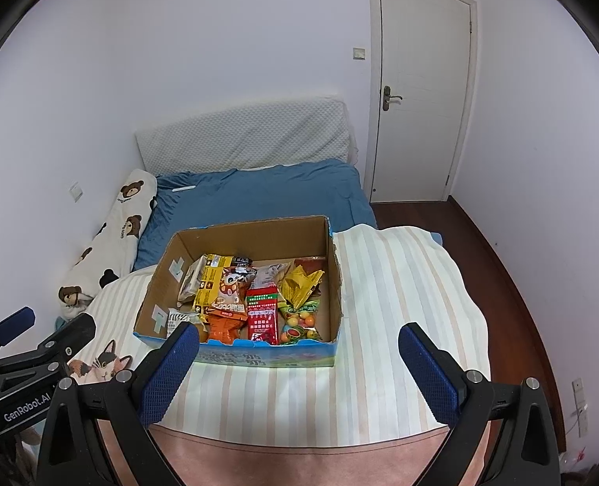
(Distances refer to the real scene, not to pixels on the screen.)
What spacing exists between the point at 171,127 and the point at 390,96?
1.53m

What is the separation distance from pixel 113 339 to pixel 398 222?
1.88m

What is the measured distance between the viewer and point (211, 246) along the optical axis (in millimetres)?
507

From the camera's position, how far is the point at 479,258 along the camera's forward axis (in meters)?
1.46

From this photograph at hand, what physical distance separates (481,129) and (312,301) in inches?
74.46

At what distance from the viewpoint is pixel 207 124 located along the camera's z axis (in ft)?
4.65

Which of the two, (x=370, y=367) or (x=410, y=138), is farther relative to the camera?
(x=410, y=138)

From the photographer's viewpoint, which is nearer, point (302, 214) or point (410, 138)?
point (302, 214)

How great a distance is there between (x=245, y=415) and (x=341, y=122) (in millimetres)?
1623

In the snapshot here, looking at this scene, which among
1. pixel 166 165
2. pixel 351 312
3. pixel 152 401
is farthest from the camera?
pixel 166 165

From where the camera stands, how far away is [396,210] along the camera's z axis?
1907mm

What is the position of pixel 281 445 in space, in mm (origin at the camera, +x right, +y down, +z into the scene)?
(-27, 303, 268)

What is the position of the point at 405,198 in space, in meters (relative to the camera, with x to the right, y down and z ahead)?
(0.932, -0.399, 1.975)

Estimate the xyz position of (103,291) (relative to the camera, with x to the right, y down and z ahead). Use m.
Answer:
(-0.520, 0.121, 0.480)

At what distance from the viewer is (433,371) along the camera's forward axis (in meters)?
0.07

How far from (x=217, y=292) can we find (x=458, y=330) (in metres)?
0.45

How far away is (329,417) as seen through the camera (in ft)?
0.95

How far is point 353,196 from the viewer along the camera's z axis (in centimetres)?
125.4

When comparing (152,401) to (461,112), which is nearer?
(152,401)

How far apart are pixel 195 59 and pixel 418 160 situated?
71.41 inches

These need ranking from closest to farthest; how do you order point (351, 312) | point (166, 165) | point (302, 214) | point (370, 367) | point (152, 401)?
point (152, 401)
point (370, 367)
point (351, 312)
point (302, 214)
point (166, 165)

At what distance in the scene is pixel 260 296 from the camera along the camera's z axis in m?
0.42

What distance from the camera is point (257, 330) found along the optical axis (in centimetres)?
39.0
